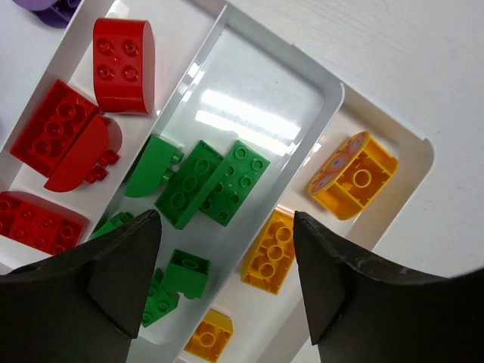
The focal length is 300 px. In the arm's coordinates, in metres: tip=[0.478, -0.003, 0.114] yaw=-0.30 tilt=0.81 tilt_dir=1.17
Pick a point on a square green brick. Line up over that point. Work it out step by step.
Square green brick: at (162, 302)
Going straight down, the gripper lands at: (218, 197)
Offset right in the image ~ -0.044 m
Offset up in the image ~ -0.082 m
Image right, in the arm's axes = (cos(yaw), sin(yaw)) = (cos(-0.30), sin(-0.30)) = (0.955, -0.296)
Image up, in the arm's axes = (-sin(yaw), cos(yaw)) = (0.296, 0.955)
Move = offset right * image right + offset up * image up = -0.044 * (0.955, -0.296) + (-0.082) * (0.296, 0.955) = (-0.066, -0.065) m
New position = tip + move = (0.478, -0.003) + (-0.066, -0.065) = (0.412, -0.068) m
Length of the move = sqrt((-0.066)**2 + (-0.065)**2) = 0.093 m
Lined up before moving (within 0.02 m)? 0.093 >= 0.02, so no
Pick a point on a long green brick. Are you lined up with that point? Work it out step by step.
Long green brick: at (244, 165)
Going straight down, the gripper lands at: (218, 197)
Offset right in the image ~ 0.021 m
Offset up in the image ~ 0.024 m
Image right, in the arm's axes = (cos(yaw), sin(yaw)) = (cos(-0.30), sin(-0.30)) = (0.955, -0.296)
Image up, in the arm's axes = (-sin(yaw), cos(yaw)) = (0.296, 0.955)
Move = offset right * image right + offset up * image up = 0.021 * (0.955, -0.296) + 0.024 * (0.296, 0.955) = (0.027, 0.017) m
New position = tip + move = (0.478, -0.003) + (0.027, 0.017) = (0.505, 0.014) m
Length of the move = sqrt(0.027**2 + 0.017**2) = 0.032 m
Lined up (within 0.02 m)? 0.032 >= 0.02, so no
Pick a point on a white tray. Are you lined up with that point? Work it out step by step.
White tray: at (274, 83)
Going straight down, the gripper lands at: (218, 197)
Offset right in the image ~ 0.046 m
Offset up in the image ~ 0.089 m
Image right, in the arm's axes = (cos(yaw), sin(yaw)) = (cos(-0.30), sin(-0.30)) = (0.955, -0.296)
Image up, in the arm's axes = (-sin(yaw), cos(yaw)) = (0.296, 0.955)
Move = offset right * image right + offset up * image up = 0.046 * (0.955, -0.296) + 0.089 * (0.296, 0.955) = (0.070, 0.071) m
New position = tip + move = (0.478, -0.003) + (0.070, 0.071) = (0.548, 0.068) m
Length of the move = sqrt(0.070**2 + 0.071**2) = 0.100 m
Lined up (within 0.02 m)? 0.100 >= 0.02, so no
